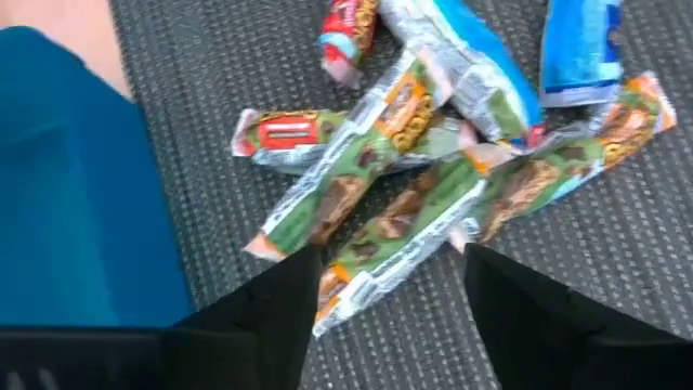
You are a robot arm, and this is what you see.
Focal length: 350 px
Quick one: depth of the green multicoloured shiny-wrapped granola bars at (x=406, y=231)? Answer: Maybe 16.0 centimeters.
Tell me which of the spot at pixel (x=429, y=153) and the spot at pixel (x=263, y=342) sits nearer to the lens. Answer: The spot at pixel (x=263, y=342) sits closer.
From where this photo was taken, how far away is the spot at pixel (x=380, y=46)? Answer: The camera is 21.4 centimeters from the spot at pixel (x=380, y=46).
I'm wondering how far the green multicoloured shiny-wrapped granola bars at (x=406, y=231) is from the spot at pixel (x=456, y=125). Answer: Straight line: 6.9 centimeters.
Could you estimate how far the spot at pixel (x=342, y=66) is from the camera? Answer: The camera is 19.0 centimeters from the spot at pixel (x=342, y=66).
